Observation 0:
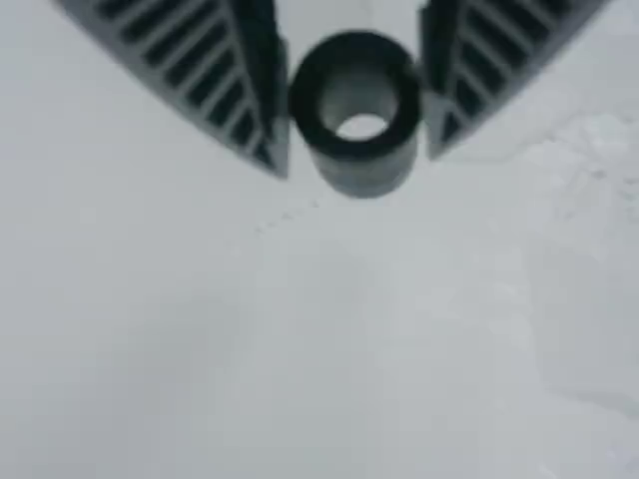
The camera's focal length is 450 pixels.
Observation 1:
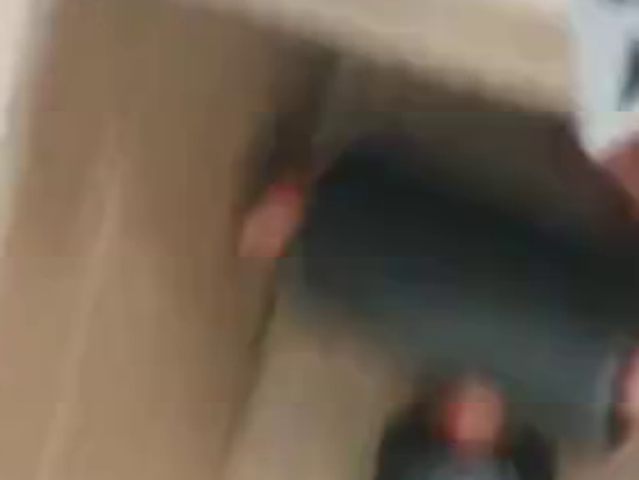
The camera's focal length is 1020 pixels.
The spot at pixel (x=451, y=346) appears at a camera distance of 170 millimeters.
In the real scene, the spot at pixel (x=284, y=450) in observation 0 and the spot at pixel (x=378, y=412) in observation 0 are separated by 45 millimeters, point to point.
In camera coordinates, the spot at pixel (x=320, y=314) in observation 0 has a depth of 206 millimeters.
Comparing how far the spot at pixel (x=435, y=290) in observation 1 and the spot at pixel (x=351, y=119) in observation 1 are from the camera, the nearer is the spot at pixel (x=435, y=290) in observation 1.
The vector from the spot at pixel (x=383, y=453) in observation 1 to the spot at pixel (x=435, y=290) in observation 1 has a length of 33 millimeters.
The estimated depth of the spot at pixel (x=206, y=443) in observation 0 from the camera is 203 millimeters.
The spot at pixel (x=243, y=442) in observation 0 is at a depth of 201 millimeters.
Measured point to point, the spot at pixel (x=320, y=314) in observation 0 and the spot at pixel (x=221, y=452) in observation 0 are 75 millimeters apart.
